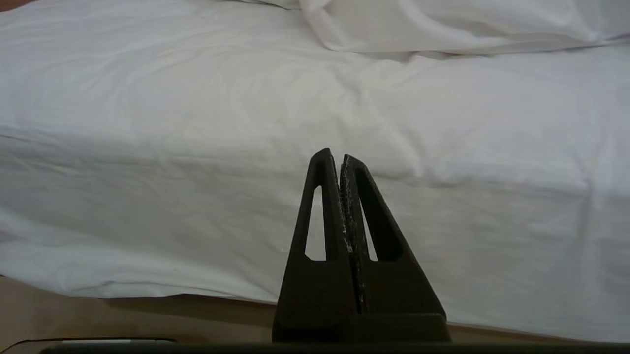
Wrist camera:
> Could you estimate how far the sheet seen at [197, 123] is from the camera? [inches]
13.1 in
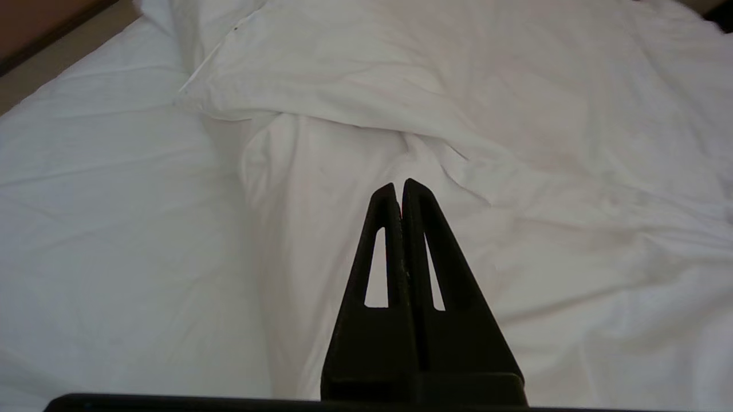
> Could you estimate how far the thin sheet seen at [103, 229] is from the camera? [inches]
17.9 in
